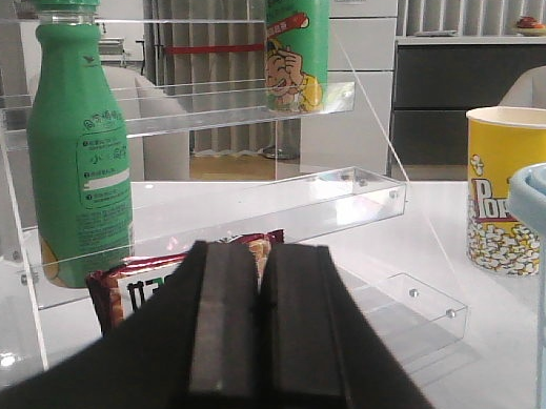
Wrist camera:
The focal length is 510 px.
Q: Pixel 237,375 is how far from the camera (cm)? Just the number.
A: 7.6
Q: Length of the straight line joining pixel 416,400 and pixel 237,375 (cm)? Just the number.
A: 2.5
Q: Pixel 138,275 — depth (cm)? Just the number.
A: 33.5
